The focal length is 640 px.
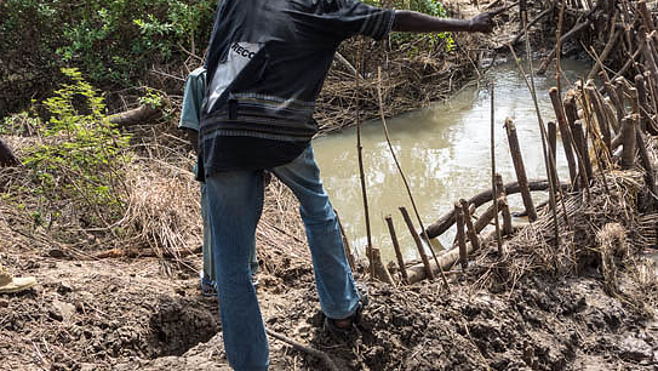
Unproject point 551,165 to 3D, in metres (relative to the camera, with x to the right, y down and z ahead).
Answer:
(1.23, -0.11, 3.58)

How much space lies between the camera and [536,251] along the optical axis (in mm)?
3655

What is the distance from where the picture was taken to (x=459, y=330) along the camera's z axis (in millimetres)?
2832

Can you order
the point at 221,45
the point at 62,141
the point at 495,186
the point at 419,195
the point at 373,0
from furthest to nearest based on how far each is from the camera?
1. the point at 373,0
2. the point at 419,195
3. the point at 62,141
4. the point at 495,186
5. the point at 221,45

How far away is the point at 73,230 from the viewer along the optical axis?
435 cm

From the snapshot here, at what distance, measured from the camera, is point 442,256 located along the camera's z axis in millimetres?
3878

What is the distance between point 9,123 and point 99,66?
1758mm

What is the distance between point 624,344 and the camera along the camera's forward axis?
336 cm

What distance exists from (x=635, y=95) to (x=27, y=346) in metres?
4.18

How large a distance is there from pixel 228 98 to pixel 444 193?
401cm

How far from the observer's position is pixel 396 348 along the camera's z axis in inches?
101

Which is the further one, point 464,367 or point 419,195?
point 419,195

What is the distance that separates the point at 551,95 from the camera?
3625mm

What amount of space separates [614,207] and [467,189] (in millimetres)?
1832

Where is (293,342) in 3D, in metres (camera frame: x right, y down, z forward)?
(-0.14, 0.61, 2.52)

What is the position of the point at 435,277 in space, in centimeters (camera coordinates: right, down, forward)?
(62, 54, 380)

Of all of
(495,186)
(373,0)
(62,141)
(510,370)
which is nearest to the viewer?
(510,370)

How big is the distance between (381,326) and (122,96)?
17.7 feet

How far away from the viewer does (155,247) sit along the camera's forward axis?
164 inches

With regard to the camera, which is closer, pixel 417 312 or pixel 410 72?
pixel 417 312

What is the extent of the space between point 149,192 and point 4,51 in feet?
13.6

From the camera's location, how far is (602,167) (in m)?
4.37

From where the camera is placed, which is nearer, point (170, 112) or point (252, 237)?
point (252, 237)
